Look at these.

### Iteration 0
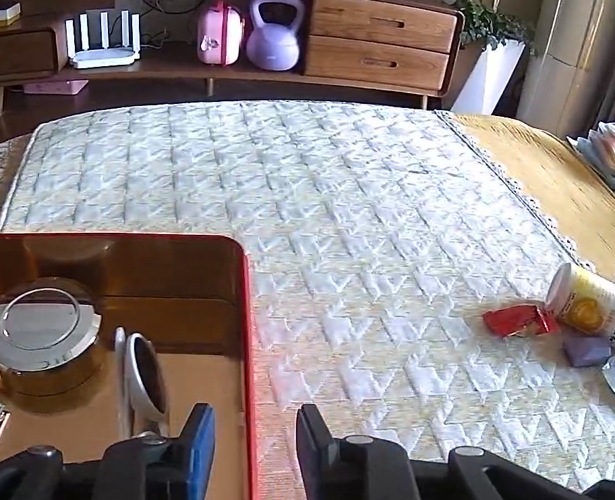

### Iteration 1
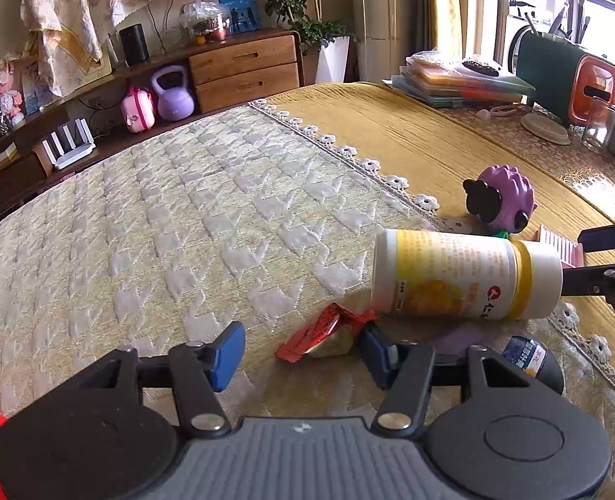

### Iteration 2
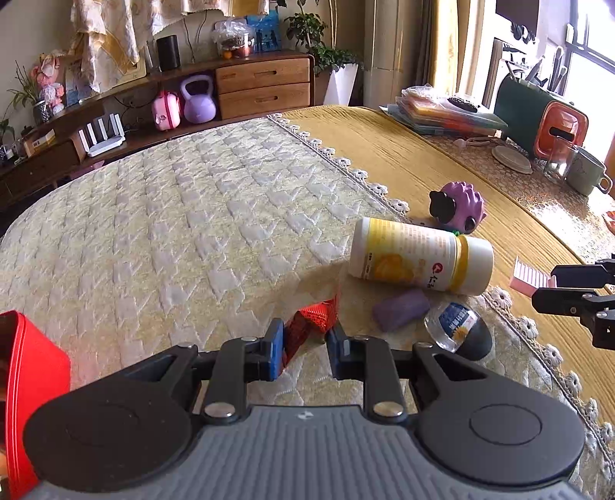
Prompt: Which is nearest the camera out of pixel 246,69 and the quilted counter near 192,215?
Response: quilted counter near 192,215

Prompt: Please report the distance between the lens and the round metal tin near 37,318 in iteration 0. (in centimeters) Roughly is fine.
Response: 26

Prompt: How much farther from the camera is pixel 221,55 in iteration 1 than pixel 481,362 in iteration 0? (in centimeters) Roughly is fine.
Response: 87

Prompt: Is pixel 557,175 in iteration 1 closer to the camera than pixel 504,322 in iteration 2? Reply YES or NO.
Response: NO

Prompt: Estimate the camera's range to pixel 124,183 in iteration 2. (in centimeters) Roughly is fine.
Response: 34

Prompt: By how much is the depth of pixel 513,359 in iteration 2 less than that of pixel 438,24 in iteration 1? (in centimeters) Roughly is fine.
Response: 97

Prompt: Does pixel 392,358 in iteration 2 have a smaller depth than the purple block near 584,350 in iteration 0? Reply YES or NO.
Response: YES

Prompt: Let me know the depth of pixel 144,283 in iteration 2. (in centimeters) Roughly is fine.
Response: 22

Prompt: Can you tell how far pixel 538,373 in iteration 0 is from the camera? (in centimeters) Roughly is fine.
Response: 33

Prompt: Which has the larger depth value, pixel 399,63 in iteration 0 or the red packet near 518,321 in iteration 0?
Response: pixel 399,63 in iteration 0

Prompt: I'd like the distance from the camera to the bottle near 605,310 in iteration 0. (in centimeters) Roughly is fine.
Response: 34

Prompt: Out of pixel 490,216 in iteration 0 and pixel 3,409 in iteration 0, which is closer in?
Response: pixel 3,409 in iteration 0

